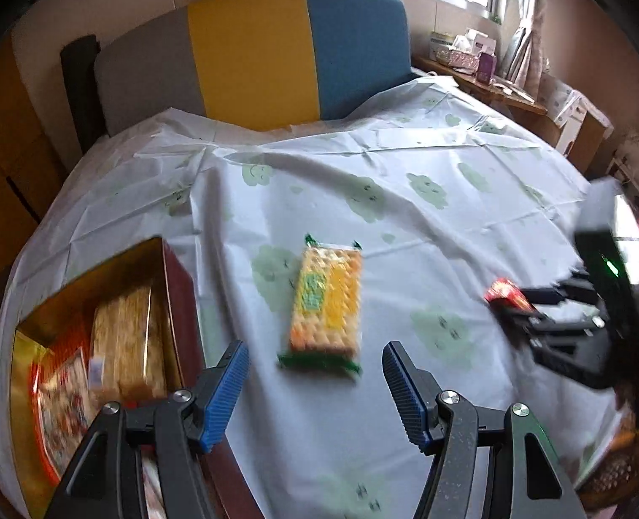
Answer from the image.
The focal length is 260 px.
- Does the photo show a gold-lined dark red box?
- Yep.
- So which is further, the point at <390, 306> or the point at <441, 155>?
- The point at <441, 155>.
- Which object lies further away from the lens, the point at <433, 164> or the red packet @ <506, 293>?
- The point at <433, 164>.
